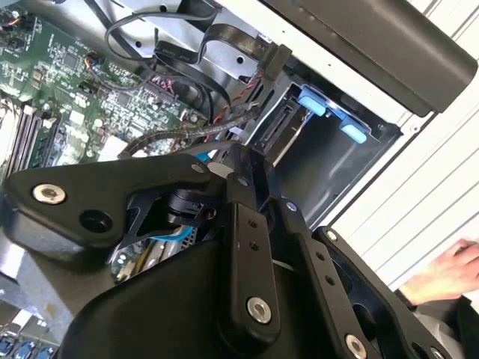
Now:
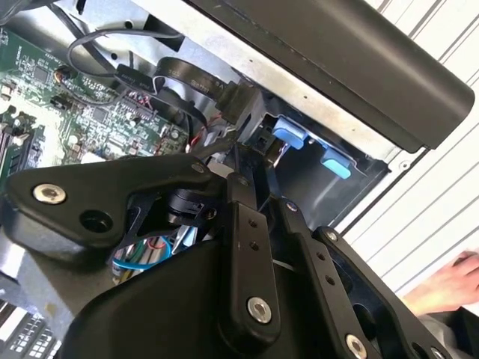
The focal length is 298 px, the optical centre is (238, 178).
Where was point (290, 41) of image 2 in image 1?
[317, 14]
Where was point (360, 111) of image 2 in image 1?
[377, 78]
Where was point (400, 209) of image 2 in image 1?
[405, 193]
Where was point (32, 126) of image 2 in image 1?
[60, 110]
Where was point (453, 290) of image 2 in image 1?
[455, 279]
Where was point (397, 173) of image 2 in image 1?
[408, 136]
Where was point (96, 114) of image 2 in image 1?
[120, 99]
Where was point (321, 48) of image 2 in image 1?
[344, 20]
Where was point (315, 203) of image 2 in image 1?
[330, 174]
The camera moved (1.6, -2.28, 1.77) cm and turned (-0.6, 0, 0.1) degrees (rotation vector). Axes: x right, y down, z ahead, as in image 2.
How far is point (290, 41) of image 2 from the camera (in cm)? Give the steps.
In image 1: (317, 14)
Lens distortion: small
Without the rotation = (317, 14) rotated by (0.6, 0, -0.1) degrees = (317, 10)
Shift in y = 10 - 41 = -31 px
Pixels from centre = 10 - 178 = -168 px
Depth = (focal length * move down - pixels from centre * move ahead) / shift = (298 * (-2.28) - (-168) * 1.77) / (-31) = (-679.44 - (-297.36)) / (-31) = -382.08 / (-31) = 12.3 cm
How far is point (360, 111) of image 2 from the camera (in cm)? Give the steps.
In image 1: (377, 78)
Lens distortion: small
Without the rotation = (377, 78) rotated by (0.6, 0, -0.1) degrees = (377, 74)
Shift in y = 74 - 111 = -37 px
Pixels from centre = 74 - 178 = -104 px
Depth = (focal length * move down - pixels from centre * move ahead) / shift = (298 * (-2.28) - (-104) * 1.77) / (-37) = (-679.44 - (-184.08)) / (-37) = -495.36 / (-37) = 13.4 cm
